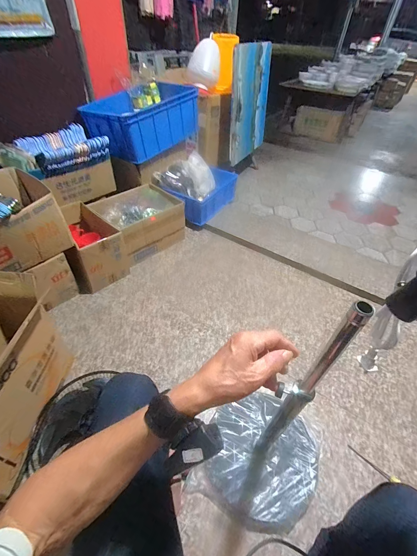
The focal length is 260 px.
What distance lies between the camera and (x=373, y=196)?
2.128 meters

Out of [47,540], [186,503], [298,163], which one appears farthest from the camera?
[298,163]

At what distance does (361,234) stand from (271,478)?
143.7 centimetres

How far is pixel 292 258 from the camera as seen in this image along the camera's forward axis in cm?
141.3

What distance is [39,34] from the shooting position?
1.111 m

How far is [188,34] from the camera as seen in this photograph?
6.124ft

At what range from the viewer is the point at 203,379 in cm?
30.8

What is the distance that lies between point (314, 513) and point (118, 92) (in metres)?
1.997

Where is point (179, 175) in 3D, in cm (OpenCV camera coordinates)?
(-17.6, -61.9, 157.1)

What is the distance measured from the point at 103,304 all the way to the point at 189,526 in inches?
32.91

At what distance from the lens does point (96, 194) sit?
1.342 meters

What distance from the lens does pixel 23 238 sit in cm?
86.8

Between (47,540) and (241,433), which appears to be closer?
(47,540)

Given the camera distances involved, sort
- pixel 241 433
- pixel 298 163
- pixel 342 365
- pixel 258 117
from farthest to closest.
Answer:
1. pixel 298 163
2. pixel 258 117
3. pixel 342 365
4. pixel 241 433

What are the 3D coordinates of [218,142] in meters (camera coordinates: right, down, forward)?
(0.068, -0.943, 1.819)

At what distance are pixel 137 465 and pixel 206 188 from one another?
1.591m

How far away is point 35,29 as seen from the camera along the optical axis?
3.574ft

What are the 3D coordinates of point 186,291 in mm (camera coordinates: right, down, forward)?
(-108, 64, 1262)

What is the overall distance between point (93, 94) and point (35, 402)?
1.484 metres

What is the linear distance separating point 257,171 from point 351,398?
5.888 ft

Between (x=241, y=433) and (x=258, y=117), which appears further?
(x=258, y=117)

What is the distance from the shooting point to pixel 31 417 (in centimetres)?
74.3
